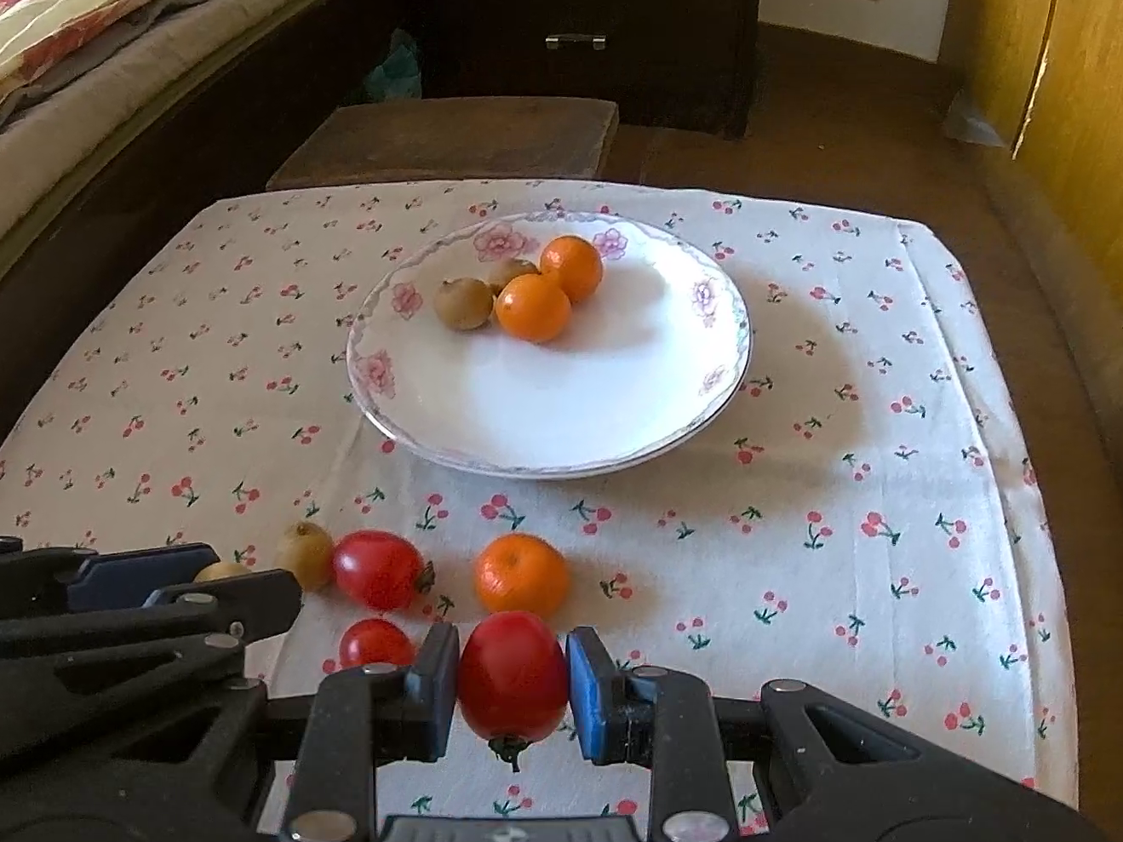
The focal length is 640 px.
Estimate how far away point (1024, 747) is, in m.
0.170
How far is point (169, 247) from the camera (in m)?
0.433
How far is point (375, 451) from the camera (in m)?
0.291
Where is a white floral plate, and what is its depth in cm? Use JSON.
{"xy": [646, 360], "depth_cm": 29.5}
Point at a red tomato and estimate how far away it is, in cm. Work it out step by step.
Position in the image: (376, 568)
Endpoints: (361, 602), (388, 532)
Apparent size = sqrt((388 - 361)^2 + (602 - 532)^2) = 75 px
Actual size: about 2.8 cm
Depth = focal length * actual size / apparent size = 640 * 2.8 / 75 = 23.9 cm
